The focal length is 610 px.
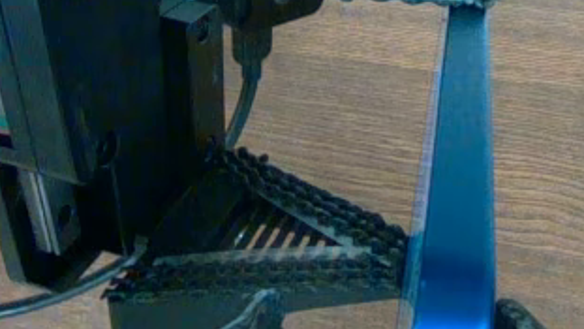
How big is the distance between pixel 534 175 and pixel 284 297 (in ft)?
0.79

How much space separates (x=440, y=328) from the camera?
0.242ft

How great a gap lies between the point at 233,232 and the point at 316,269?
2.8cm

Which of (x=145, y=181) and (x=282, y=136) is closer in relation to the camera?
(x=145, y=181)

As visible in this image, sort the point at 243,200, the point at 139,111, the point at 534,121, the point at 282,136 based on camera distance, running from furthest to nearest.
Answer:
the point at 282,136, the point at 534,121, the point at 243,200, the point at 139,111

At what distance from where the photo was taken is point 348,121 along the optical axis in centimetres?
38.9

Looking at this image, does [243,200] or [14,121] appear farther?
[243,200]

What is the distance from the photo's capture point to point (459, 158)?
8.7 cm

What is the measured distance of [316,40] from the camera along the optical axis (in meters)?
0.42

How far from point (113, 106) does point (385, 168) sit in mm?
250

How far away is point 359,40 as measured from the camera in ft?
1.35

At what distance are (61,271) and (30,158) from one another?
0.04 metres

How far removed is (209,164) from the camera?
19.1 cm

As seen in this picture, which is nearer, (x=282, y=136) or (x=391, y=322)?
(x=391, y=322)

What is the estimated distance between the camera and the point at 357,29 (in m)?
0.41

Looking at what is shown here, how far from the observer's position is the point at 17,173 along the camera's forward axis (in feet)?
0.47

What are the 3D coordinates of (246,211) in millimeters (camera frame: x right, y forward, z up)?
(-12, 183, -13)

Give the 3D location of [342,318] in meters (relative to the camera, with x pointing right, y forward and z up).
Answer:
(0.029, 0.345, -0.084)

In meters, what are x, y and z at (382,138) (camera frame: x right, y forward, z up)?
(0.057, 0.380, 0.017)

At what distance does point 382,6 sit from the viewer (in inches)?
16.45

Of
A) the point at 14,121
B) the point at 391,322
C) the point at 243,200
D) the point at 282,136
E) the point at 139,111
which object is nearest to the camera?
the point at 14,121

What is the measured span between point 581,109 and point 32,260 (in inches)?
12.43

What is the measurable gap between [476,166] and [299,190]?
108mm
